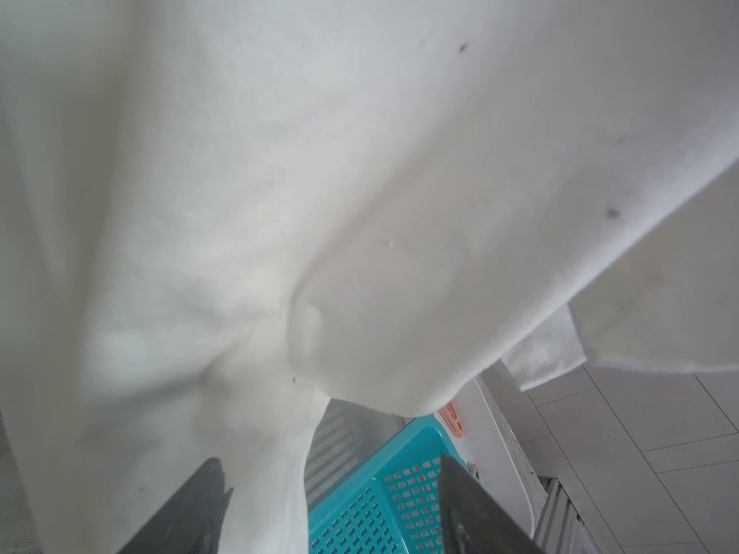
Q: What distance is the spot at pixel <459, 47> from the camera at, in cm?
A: 8.0cm
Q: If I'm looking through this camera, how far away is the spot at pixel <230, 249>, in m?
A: 0.087m
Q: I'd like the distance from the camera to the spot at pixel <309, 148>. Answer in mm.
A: 79mm
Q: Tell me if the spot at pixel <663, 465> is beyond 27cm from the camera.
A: Yes
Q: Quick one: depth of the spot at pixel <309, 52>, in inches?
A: 2.5in
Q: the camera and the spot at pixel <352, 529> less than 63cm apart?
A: Yes
